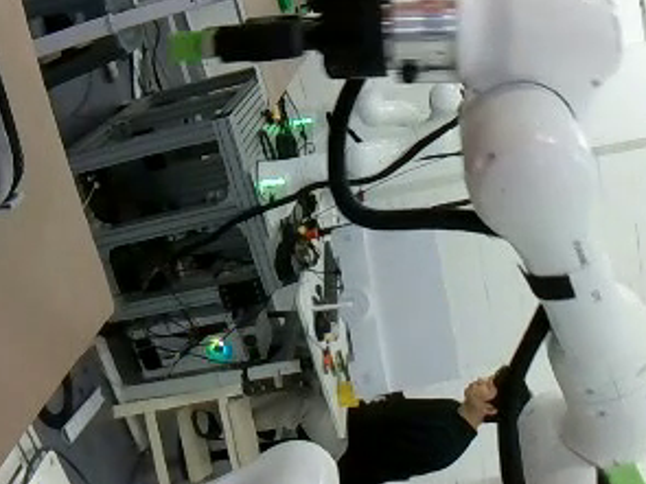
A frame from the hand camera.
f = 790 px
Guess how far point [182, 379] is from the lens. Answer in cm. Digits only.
260

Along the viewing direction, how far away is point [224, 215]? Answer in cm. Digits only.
232

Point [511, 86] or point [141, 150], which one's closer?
point [511, 86]

